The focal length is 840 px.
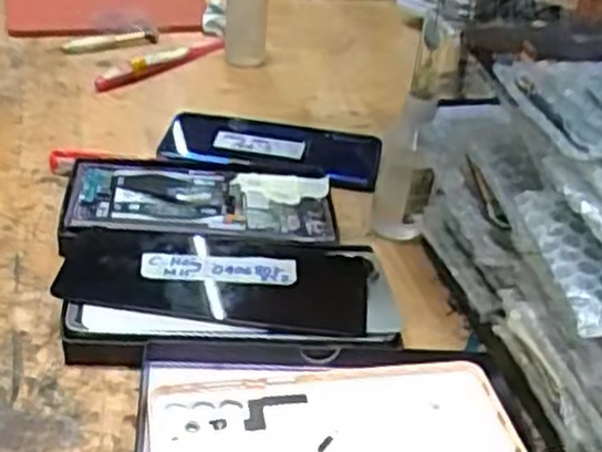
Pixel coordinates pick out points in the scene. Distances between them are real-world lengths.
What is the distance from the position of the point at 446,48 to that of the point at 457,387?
1.048 ft

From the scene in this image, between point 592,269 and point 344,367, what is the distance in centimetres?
12.9

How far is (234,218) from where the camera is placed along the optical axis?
51.3cm

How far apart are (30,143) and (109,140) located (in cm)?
5.6

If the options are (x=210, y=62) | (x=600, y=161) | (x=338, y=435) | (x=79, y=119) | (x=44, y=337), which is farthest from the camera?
(x=210, y=62)

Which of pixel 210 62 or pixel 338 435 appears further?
pixel 210 62

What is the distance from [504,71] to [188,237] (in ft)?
0.624

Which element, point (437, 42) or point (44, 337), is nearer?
point (44, 337)

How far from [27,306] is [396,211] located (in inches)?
9.03

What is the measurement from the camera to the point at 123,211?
0.500 metres

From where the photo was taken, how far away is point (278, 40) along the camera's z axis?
2.568 ft

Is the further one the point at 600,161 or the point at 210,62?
the point at 210,62

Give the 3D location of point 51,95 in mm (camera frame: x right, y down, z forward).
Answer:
(-195, -101, 655)

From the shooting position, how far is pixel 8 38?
73.2 centimetres

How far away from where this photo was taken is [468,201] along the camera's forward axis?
0.455 m

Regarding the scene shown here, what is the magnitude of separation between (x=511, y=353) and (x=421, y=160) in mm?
138

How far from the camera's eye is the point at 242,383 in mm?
404

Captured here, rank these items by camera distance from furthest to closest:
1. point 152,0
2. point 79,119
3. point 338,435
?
1. point 152,0
2. point 79,119
3. point 338,435

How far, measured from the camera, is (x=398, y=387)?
0.407 meters

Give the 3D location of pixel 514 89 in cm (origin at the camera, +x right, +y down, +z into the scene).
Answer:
(8.9, -5.6, 38.0)

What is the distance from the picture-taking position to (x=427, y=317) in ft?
1.555

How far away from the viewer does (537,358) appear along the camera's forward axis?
392 millimetres

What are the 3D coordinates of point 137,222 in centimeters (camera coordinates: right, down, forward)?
(-9.6, -0.2, 49.1)
